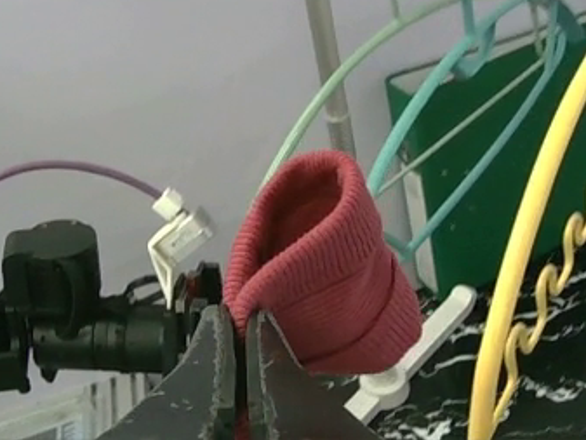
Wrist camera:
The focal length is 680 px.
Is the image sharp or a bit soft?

The image is a bit soft, with limited fine detail.

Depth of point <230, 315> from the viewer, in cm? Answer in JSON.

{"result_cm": 14}

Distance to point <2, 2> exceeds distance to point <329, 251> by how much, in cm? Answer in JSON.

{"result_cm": 53}

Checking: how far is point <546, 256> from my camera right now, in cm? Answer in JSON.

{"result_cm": 97}

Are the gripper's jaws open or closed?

The gripper's jaws are closed or nearly closed.

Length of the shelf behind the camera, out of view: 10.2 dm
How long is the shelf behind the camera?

10.2 dm

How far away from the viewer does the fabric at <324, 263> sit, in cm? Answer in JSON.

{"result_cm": 15}

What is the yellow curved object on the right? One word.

Hanger

